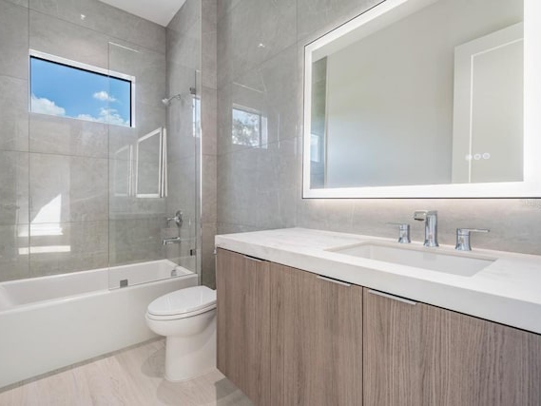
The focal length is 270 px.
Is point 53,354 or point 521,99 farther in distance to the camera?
point 53,354

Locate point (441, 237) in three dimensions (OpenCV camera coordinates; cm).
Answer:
(71, 14, 116)

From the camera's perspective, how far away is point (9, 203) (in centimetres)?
218

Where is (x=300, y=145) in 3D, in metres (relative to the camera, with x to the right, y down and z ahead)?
(0.19, -0.37, 1.75)

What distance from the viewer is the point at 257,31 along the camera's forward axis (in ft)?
6.84

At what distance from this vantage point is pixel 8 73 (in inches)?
85.8

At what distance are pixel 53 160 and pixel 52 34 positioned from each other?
1.12 meters

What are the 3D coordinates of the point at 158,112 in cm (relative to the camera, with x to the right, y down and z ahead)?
(-99, -80, 237)

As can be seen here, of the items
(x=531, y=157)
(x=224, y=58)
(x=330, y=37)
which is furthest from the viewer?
(x=224, y=58)

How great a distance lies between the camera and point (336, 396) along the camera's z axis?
891 millimetres

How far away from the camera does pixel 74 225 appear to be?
8.12 ft

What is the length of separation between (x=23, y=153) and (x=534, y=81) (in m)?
3.25

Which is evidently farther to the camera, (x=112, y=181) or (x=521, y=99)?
(x=112, y=181)

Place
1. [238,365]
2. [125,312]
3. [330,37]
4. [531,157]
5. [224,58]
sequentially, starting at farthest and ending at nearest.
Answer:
[224,58]
[125,312]
[330,37]
[238,365]
[531,157]

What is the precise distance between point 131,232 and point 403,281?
2.16 meters

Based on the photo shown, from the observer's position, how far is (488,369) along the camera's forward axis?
1.95ft

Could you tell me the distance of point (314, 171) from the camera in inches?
66.1

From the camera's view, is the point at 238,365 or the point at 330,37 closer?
the point at 238,365

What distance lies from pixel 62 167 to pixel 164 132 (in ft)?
3.31

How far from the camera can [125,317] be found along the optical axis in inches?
79.4

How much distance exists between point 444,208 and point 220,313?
117 centimetres

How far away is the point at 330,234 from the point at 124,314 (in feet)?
5.44

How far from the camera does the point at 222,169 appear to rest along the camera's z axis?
8.16ft
